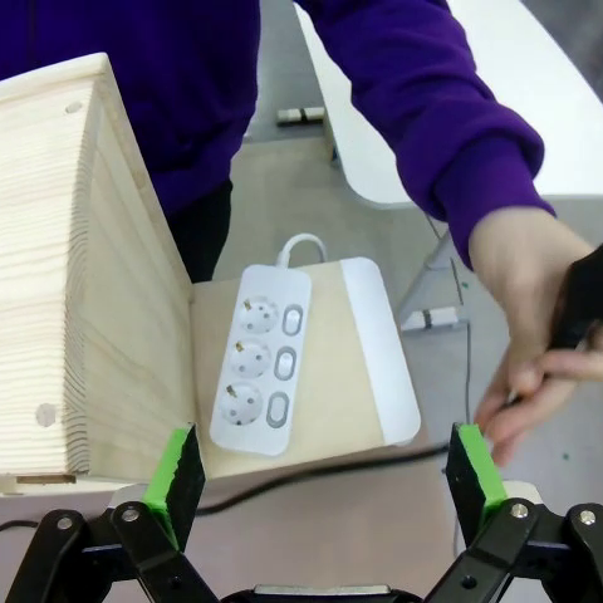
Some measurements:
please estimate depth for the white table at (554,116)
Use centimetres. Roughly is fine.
70
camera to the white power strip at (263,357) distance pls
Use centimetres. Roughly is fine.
40
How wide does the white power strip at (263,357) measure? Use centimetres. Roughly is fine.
7
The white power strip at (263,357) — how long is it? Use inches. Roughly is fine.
7
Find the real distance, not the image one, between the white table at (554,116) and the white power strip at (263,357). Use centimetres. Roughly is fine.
69
